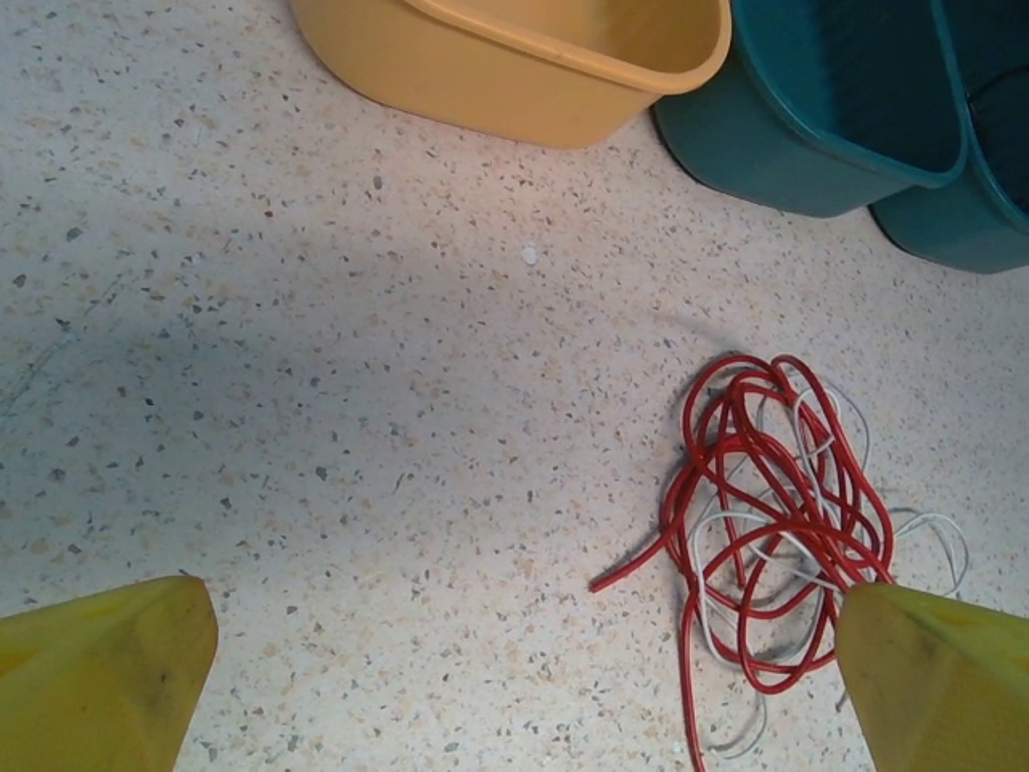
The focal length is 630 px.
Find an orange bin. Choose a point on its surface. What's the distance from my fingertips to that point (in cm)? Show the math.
Where the fingertips would meet: pixel (522, 615), depth ≈ 9.3 cm
Orange bin: pixel (552, 73), depth ≈ 20.3 cm
Ahead = object depth − fingertip depth = 20.3 − 9.3 = 11.0 cm
Right of the fingertips ≈ 1.1 cm
Down from the fingertips ≈ -13.6 cm
Straight-line distance = √(ahead² + right² + down²) = √(11.0² + 1.1² + (-13.6)²) = 17.5 cm
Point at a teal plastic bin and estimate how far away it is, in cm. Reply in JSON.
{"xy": [798, 73], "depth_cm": 36.9}
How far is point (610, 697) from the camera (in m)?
0.218
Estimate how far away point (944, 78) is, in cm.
31.9
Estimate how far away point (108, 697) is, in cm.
7.2
